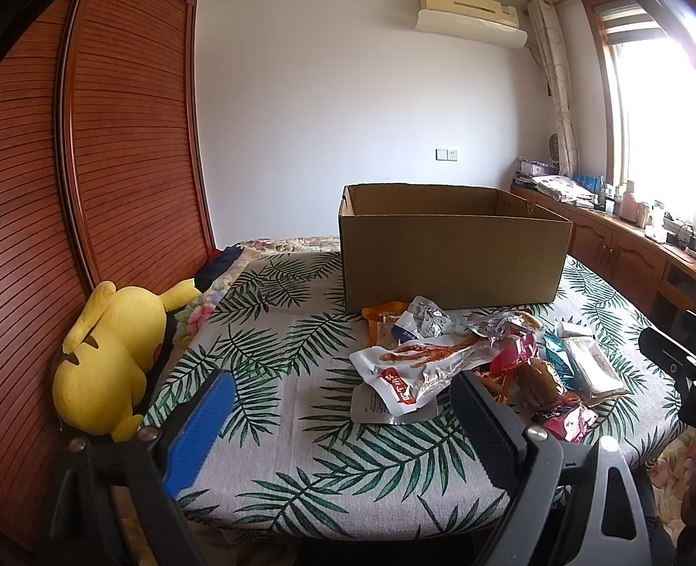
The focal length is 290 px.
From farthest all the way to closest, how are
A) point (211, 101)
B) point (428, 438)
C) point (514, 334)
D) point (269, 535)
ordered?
point (211, 101) > point (514, 334) > point (428, 438) > point (269, 535)

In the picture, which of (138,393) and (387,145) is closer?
(138,393)

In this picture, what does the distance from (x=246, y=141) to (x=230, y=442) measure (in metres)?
2.210

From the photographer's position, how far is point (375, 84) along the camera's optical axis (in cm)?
172.5

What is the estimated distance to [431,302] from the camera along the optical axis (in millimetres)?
329

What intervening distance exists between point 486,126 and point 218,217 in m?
2.302

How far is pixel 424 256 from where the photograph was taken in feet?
1.028

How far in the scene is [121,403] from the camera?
1.270ft

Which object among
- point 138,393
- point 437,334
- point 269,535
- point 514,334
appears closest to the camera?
point 269,535

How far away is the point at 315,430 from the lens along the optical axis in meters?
0.203

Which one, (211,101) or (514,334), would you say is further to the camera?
(211,101)

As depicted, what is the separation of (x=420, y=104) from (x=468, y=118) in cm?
39.1

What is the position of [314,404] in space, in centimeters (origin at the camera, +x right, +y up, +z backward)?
(-2.8, -10.3, -22.8)

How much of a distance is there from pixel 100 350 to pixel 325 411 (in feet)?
1.613

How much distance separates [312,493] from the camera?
5.99 inches

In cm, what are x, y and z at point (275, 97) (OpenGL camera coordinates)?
(-52.7, 137.3, -176.1)

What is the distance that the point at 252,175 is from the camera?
2035 millimetres

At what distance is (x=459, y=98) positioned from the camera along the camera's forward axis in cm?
174.3

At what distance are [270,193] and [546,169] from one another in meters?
2.148

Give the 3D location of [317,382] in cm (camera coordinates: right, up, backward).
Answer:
(-2.8, -9.1, -25.3)

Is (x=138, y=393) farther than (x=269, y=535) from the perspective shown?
Yes

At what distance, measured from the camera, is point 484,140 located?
74.06 inches

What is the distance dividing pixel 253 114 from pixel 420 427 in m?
2.256
